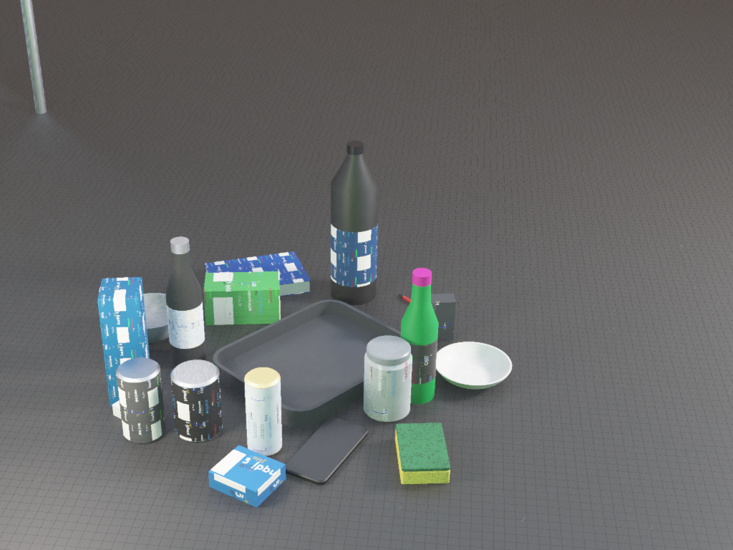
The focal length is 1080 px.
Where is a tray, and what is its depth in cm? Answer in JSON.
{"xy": [307, 359], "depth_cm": 188.7}
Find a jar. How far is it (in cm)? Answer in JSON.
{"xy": [387, 379], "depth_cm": 168.8}
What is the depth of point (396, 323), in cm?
200.2
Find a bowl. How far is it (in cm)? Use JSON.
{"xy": [473, 364], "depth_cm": 187.9}
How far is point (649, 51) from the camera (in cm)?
348.1
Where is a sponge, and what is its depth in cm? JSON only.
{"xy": [421, 453], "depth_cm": 162.0}
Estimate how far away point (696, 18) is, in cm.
382.7
